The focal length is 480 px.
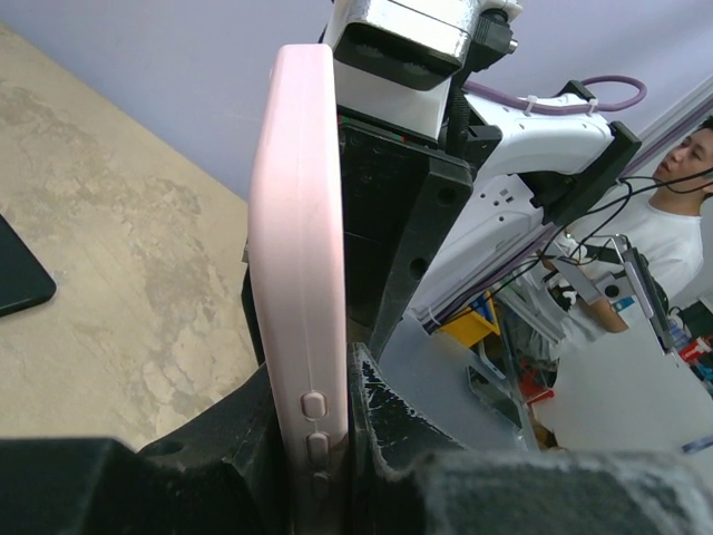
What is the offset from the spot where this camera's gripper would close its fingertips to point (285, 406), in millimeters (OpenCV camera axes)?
(-2, -4, -69)

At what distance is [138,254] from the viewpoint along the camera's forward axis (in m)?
0.536

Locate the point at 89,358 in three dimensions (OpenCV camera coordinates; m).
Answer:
(-0.235, 0.080, 0.413)

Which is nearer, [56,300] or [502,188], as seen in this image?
[56,300]

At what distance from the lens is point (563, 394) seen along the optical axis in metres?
2.973

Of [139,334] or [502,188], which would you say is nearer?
[139,334]

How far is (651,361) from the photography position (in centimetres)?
273.4

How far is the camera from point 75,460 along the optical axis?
32mm

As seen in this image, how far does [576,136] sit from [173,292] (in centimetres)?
43.8

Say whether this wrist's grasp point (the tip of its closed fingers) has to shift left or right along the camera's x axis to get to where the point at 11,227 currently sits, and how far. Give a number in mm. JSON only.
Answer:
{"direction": "left", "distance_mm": 304}

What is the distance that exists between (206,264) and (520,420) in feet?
2.184

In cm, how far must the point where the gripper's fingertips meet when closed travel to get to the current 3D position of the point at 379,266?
7.2

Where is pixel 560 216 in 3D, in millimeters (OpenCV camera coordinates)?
(212, -53, 499)

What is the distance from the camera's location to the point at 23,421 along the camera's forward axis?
0.345 meters

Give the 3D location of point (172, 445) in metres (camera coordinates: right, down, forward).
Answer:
(-0.028, 0.027, 0.071)

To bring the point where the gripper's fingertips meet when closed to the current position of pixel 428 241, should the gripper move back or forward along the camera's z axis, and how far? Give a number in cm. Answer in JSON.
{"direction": "forward", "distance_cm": 5.7}

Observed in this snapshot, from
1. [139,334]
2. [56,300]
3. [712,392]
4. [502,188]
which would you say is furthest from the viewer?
[712,392]

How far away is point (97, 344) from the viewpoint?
1.403 feet

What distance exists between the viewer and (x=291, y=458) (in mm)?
86

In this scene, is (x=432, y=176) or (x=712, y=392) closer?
(x=432, y=176)

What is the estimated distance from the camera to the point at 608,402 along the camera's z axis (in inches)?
108.55

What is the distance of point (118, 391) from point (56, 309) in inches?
3.72

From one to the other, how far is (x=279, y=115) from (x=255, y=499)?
0.185ft

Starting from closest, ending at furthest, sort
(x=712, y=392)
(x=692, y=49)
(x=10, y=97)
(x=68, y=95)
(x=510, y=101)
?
(x=510, y=101) → (x=10, y=97) → (x=68, y=95) → (x=692, y=49) → (x=712, y=392)

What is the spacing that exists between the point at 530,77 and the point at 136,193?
571 mm

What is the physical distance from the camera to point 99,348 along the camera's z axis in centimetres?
42.7
